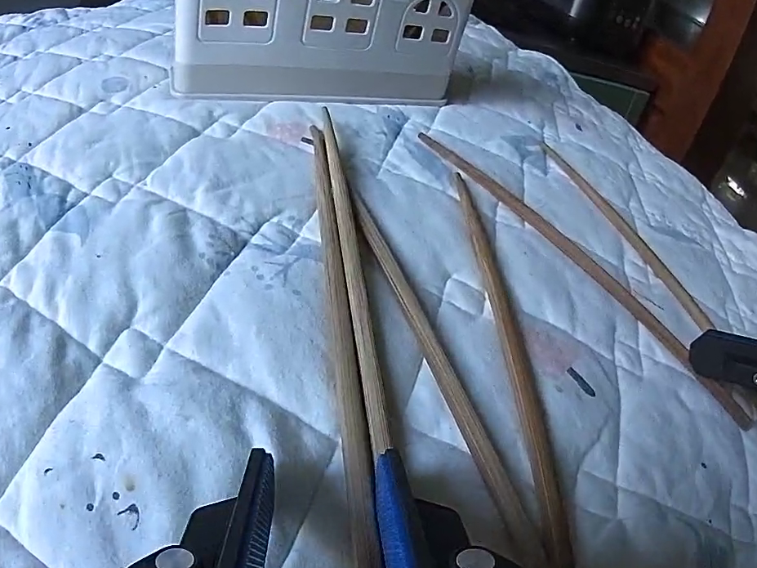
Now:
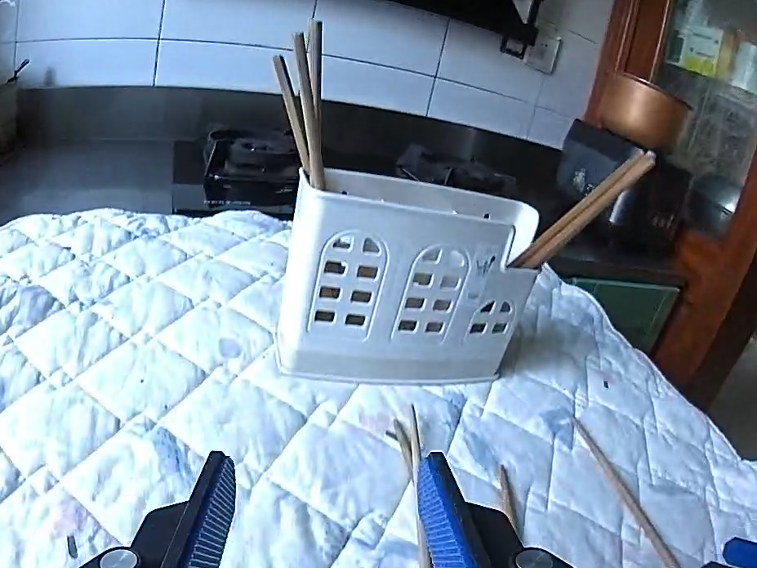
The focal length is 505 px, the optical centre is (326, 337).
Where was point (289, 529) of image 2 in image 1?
[158, 235]
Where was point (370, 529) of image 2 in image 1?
[276, 234]
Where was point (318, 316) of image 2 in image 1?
[210, 18]
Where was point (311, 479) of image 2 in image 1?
[195, 181]
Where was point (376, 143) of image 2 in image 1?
out of view
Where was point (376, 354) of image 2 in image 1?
[288, 61]
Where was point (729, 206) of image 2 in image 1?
[699, 18]
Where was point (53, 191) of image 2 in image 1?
out of view
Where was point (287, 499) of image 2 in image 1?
[160, 205]
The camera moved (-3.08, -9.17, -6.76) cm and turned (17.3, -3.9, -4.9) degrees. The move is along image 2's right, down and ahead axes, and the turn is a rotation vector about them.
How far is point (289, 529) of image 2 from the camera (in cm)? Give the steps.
Match in image 1: (158, 235)
Lens distortion: too large to triangulate
Estimated depth ≈ 26.4 cm
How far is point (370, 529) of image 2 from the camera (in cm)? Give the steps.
Match in image 1: (276, 234)
Lens distortion: too large to triangulate
Estimated depth ≈ 27.5 cm
